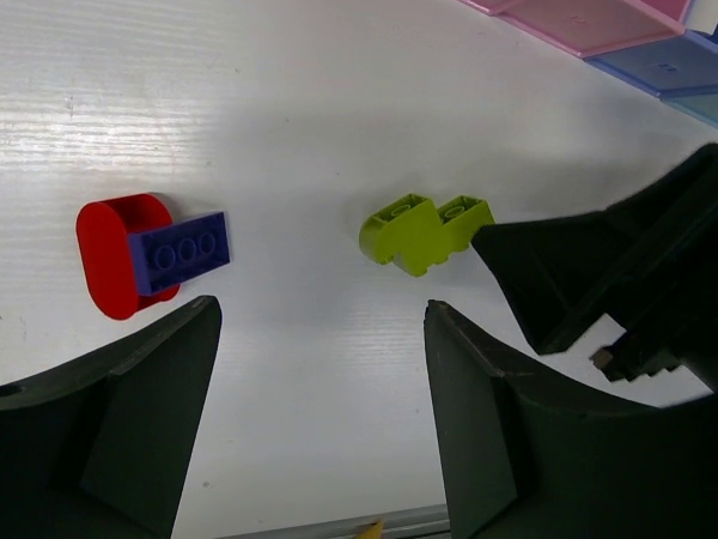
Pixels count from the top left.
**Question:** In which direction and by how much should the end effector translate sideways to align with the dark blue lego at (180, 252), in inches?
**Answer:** 3.0 in left.

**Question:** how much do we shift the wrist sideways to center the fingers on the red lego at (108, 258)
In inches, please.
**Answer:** 4.3 in left.

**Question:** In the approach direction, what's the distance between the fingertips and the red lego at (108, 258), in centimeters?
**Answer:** 6.8 cm.

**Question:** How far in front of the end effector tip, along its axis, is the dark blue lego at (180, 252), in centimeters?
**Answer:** 7.8 cm.

